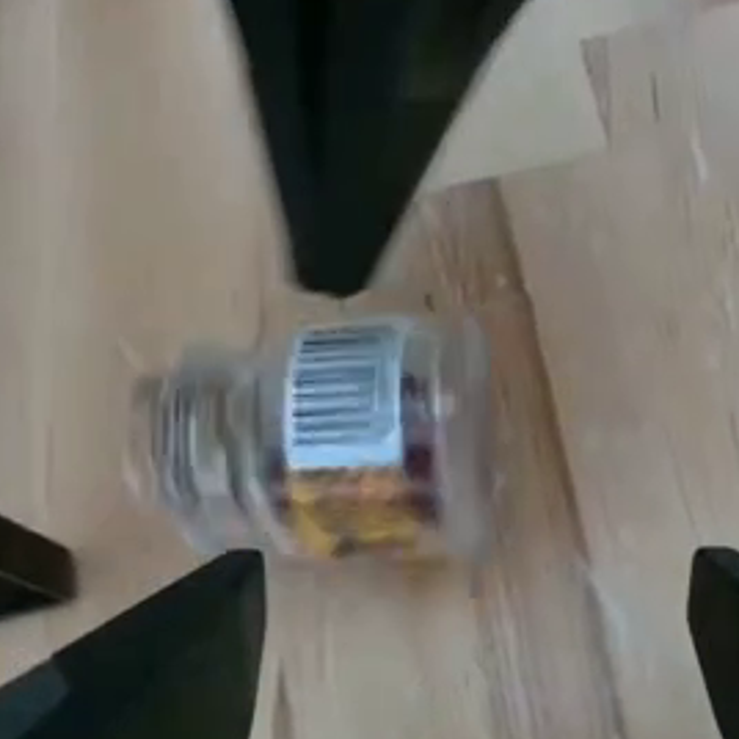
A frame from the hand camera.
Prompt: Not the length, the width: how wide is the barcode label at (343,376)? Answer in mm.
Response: 17 mm.

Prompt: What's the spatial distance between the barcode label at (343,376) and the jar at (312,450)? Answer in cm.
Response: 1.2 cm.

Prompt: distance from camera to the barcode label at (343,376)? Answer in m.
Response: 0.139 m.

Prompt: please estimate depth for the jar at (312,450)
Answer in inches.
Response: 5.4 in.

